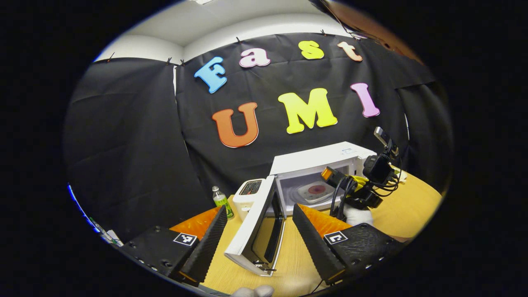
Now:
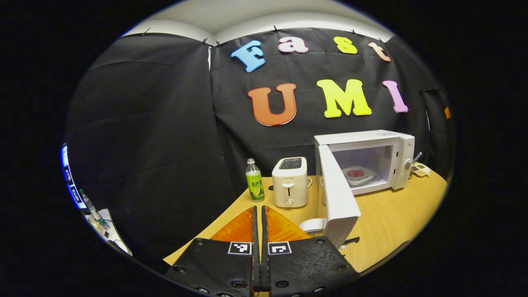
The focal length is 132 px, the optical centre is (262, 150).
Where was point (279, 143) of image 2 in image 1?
[246, 163]
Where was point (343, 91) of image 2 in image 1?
[306, 103]
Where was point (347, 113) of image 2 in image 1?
[310, 126]
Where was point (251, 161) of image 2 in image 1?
[216, 188]
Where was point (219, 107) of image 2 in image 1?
[187, 132]
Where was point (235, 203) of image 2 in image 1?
hidden
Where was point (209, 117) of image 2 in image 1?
[179, 143]
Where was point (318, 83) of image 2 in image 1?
[280, 98]
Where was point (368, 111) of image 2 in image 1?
[334, 121]
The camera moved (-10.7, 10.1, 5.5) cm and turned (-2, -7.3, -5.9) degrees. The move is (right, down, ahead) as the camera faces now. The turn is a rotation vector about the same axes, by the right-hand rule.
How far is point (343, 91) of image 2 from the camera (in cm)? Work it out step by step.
In image 1: (306, 103)
Lens distortion: too large to triangulate
Depth ≈ 64.1 cm
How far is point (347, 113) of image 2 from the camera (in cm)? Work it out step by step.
In image 1: (310, 126)
Lens distortion: too large to triangulate
Depth ≈ 66.3 cm
